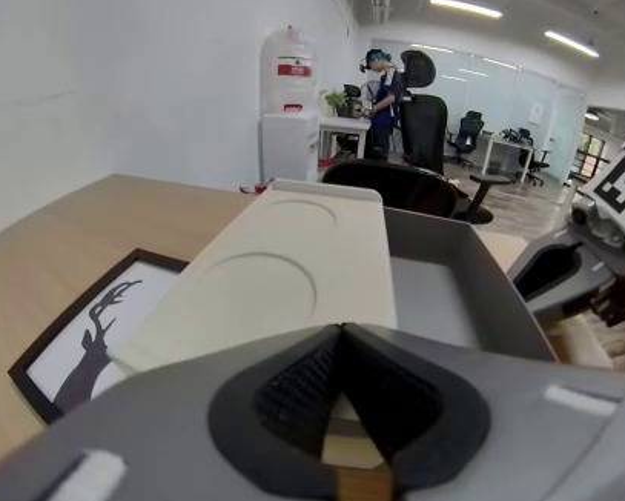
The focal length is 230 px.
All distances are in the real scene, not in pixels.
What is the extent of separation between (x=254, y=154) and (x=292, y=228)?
1.19 metres

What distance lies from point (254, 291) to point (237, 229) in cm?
7.5

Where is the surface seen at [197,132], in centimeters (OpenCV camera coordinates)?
(-46.2, -44.7, 78.9)

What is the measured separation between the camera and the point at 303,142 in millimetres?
1176

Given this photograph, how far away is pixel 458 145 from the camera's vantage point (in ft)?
11.63

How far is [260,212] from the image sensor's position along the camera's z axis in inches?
8.89

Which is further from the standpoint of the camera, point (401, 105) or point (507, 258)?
point (401, 105)

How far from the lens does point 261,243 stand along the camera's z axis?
18.6cm

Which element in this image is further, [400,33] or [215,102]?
[400,33]

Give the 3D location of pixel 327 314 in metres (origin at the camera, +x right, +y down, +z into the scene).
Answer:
(0.009, 0.037, 0.135)

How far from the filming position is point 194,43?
59.3 centimetres

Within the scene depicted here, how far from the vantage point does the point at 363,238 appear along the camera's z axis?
0.20 metres

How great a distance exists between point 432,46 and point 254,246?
5.15 metres

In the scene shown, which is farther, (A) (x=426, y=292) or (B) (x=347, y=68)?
(B) (x=347, y=68)

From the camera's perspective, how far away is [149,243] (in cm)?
29.2

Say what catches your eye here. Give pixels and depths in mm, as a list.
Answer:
- box lid (283,275): 158 mm

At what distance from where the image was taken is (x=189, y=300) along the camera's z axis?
0.13 meters

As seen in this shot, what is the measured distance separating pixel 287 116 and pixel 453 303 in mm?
1224
